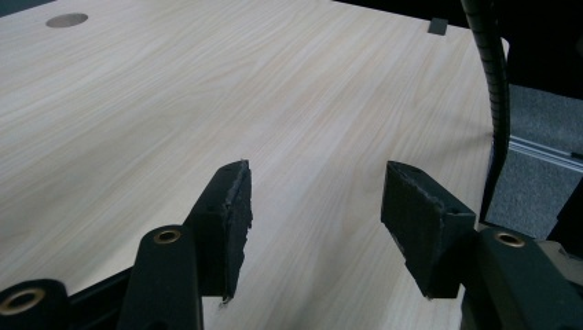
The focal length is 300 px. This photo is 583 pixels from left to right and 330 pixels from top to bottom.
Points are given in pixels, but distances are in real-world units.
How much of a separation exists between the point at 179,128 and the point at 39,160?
0.10 meters

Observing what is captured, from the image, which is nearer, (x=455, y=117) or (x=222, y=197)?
(x=222, y=197)

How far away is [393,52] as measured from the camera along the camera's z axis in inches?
13.18

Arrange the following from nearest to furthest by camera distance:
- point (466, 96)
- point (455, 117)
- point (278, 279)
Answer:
point (278, 279) < point (455, 117) < point (466, 96)

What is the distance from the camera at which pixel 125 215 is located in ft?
0.62

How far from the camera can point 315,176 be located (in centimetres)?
21.3

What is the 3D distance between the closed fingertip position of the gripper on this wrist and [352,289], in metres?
0.08

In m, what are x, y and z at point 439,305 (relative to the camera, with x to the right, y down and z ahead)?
(0.077, 0.073, 0.154)

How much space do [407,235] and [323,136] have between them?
160mm

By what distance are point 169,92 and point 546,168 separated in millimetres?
1288

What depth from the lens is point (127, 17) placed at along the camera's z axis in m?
0.40

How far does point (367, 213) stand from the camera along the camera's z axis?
0.19 metres

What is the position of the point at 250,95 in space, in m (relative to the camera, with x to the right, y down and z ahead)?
(-0.038, -0.065, 0.278)

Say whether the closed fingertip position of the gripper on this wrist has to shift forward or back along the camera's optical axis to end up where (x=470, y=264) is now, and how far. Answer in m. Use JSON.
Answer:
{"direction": "back", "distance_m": 0.042}

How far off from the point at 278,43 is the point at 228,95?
113 millimetres

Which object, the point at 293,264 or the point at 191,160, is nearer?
the point at 293,264

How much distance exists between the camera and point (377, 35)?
1.201ft

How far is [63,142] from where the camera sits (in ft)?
0.77

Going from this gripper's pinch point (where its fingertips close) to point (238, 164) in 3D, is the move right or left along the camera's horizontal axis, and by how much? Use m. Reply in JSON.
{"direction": "left", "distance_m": 0.027}

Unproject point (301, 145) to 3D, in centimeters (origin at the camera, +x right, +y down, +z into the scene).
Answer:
(0.8, -1.6, 23.5)

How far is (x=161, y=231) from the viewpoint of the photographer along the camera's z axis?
69mm

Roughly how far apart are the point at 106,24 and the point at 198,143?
0.916 ft

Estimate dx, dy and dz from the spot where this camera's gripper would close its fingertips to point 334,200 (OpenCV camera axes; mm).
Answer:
(19, 16, 86)

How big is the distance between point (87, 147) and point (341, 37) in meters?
0.29

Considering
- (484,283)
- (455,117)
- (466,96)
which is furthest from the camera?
(466,96)

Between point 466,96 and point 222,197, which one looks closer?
point 222,197

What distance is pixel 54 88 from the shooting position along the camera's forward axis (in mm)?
285
